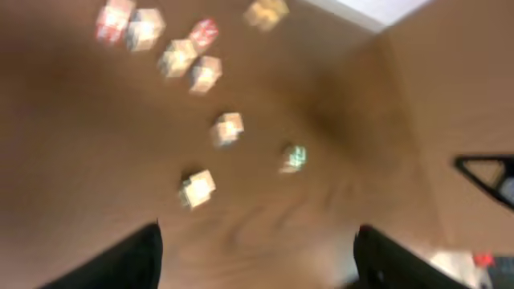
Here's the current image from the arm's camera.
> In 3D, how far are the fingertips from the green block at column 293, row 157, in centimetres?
Approx. 42.9 cm.
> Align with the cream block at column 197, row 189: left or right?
Left.
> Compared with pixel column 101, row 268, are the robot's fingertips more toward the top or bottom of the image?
Top.
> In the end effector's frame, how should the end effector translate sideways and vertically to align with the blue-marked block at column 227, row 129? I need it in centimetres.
Left 5.1 cm, then down 9.2 cm.
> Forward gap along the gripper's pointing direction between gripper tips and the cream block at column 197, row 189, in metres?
Approx. 0.221 m.
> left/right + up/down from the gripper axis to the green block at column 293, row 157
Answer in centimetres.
Right 6.8 cm, then down 17.9 cm.
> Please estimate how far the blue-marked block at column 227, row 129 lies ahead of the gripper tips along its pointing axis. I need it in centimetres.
Approx. 32.1 cm.
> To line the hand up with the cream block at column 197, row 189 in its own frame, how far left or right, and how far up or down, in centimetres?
Left 8.4 cm, then down 13.8 cm.
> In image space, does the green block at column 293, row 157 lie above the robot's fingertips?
Yes.
